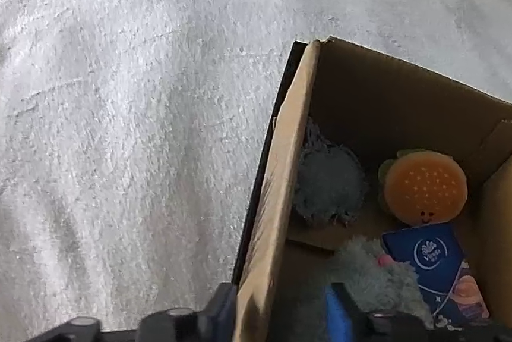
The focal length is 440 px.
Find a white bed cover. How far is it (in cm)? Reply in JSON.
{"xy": [42, 101], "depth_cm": 28.6}
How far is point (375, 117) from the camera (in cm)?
24.4
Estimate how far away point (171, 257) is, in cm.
23.5
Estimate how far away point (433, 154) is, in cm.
24.5
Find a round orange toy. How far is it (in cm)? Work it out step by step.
Position in the image: (422, 184)
Opposite edges: (419, 150), (427, 223)
Size in the image = √((427 − 419)² + (223 − 150)²) = 73 px
Physical size ≈ 4.2 cm
Distance from the camera = focal length × physical size ÷ size in the image = 440 × 4.2 ÷ 73 = 25.3 cm
